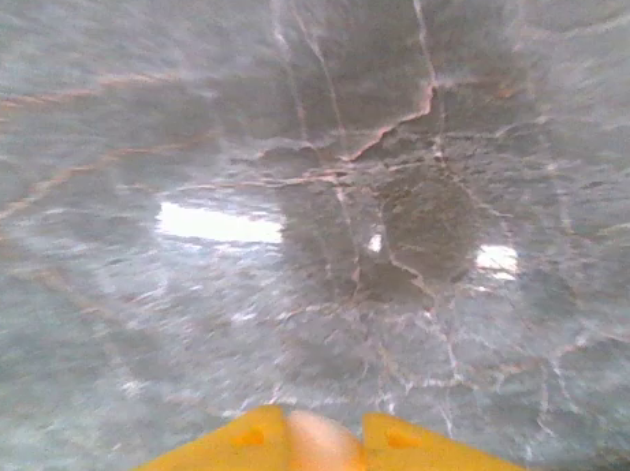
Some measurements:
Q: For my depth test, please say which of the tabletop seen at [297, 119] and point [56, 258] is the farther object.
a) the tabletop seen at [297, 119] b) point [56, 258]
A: b
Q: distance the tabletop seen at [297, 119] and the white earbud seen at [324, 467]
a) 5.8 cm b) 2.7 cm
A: a
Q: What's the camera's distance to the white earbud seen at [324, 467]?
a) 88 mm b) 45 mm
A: a
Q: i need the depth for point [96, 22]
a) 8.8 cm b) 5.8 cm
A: a
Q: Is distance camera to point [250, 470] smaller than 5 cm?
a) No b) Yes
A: a
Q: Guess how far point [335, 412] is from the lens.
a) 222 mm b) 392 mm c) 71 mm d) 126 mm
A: d
